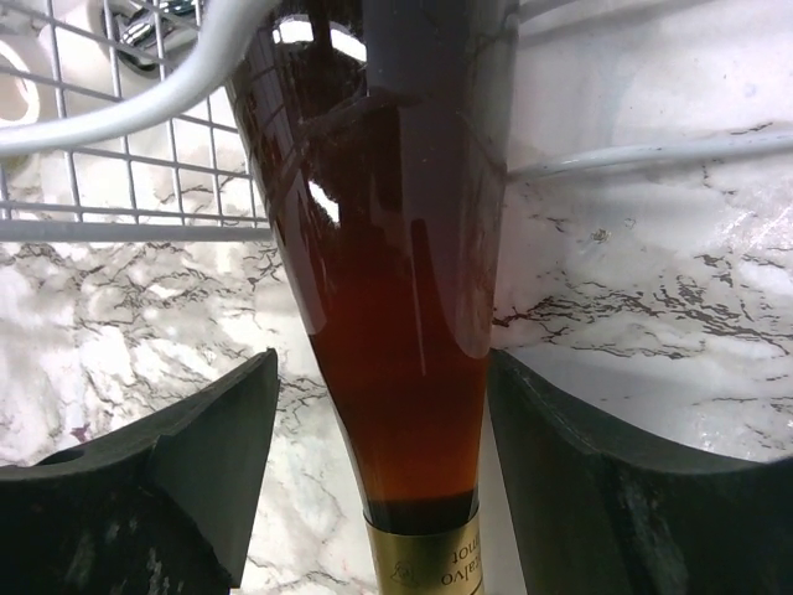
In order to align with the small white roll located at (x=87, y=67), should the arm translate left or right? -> Left
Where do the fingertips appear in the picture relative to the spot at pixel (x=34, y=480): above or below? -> Above
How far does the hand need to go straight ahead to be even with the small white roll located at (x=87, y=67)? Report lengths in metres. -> 0.097 metres
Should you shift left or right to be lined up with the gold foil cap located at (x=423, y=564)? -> Right
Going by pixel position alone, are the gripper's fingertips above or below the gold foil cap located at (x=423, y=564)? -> Above
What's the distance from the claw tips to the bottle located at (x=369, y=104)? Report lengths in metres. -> 0.082 metres
